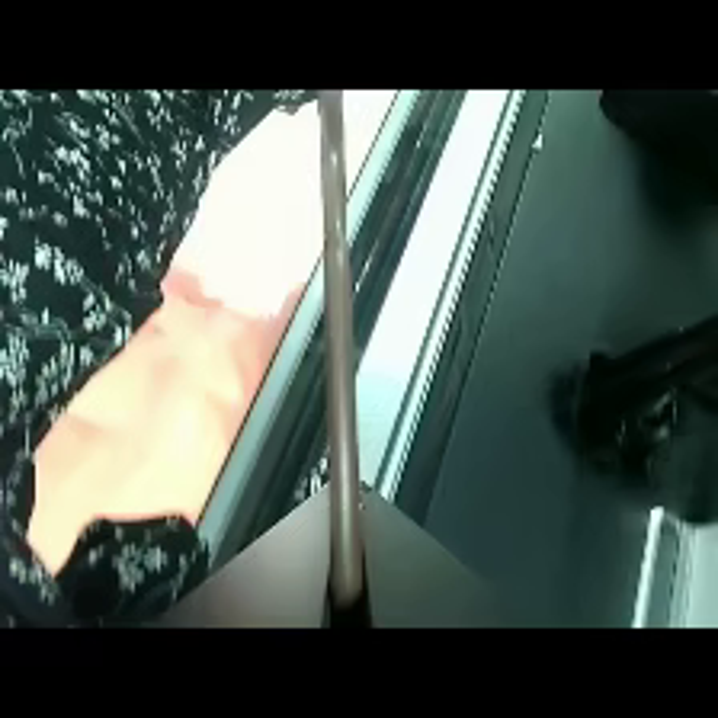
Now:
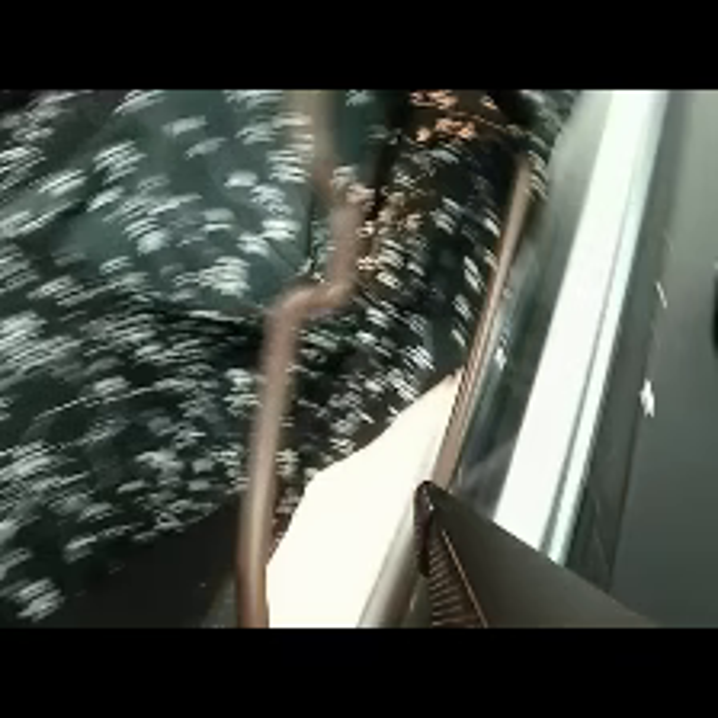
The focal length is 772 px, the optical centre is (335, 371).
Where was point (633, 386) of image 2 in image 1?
[526, 139]
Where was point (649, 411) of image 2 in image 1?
[538, 157]
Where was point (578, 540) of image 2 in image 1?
[476, 257]
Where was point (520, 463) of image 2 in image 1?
[428, 199]
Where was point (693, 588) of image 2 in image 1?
[570, 289]
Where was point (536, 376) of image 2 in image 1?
[442, 132]
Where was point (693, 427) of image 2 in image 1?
[577, 170]
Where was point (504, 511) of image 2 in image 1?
[414, 235]
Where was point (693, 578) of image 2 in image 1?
[570, 282]
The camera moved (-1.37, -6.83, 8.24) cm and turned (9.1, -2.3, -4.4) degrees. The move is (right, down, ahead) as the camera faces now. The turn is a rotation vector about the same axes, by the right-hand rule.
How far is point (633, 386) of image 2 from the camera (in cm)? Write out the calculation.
In image 1: (526, 139)
Lens distortion: small
Corrected for the turn = (526, 139) rotated by (-9.1, 2.3, 4.4) degrees = (565, 282)
Disparity in y = 282 - 386 = -104 px
Pixels from centre = 282 - 371 = -89 px
Depth = (focal length * move down - pixels from centre * move ahead) / disparity = (772 * (-6.83) - (-89) * 8.24) / (-104) = (-5272.76 - (-733.36)) / (-104) = -4539.4 / (-104) = 43.6 cm
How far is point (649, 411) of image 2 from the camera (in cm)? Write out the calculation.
In image 1: (538, 157)
Lens distortion: small
Corrected for the turn = (538, 157) rotated by (-9.1, 2.3, 4.4) degrees = (576, 300)
Disparity in y = 300 - 411 = -111 px
Pixels from centre = 300 - 371 = -71 px
Depth = (focal length * move down - pixels from centre * move ahead) / disparity = (772 * (-6.83) - (-71) * 8.24) / (-111) = (-5272.76 - (-585.04)) / (-111) = -4687.72 / (-111) = 42.2 cm
